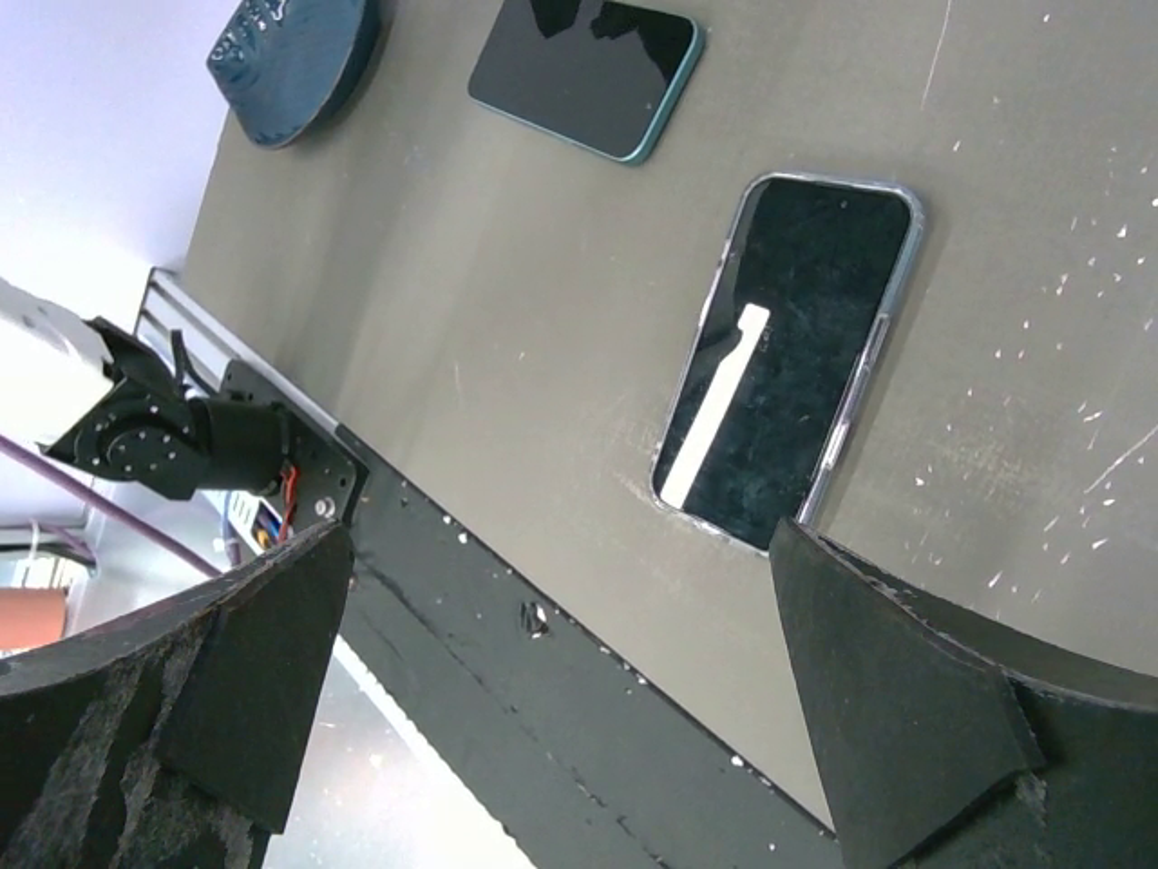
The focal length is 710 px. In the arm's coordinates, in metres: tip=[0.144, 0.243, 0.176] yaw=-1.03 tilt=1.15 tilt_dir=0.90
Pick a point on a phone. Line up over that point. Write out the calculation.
Phone: at (822, 248)
Where the gripper would land: (822, 543)
Gap right in the image ≈ 0.011 m
Gap up in the image ≈ 0.115 m
Image right, in the arm's axes = (cos(yaw), sin(yaw)) = (cos(-1.03), sin(-1.03)) = (0.515, -0.857)
Image up, in the arm's axes = (-sin(yaw), cos(yaw)) = (0.857, 0.515)
Move = gap right · image right + gap up · image up = 0.011 · (0.515, -0.857) + 0.115 · (0.857, 0.515) = (0.104, 0.050) m
Goal = tip + move = (0.144, 0.243) + (0.104, 0.050) = (0.248, 0.293) m
Length of the move = √(0.104² + 0.050²) = 0.115 m
Lined up already (within 0.02 m)? 0.115 ≥ 0.02, so no
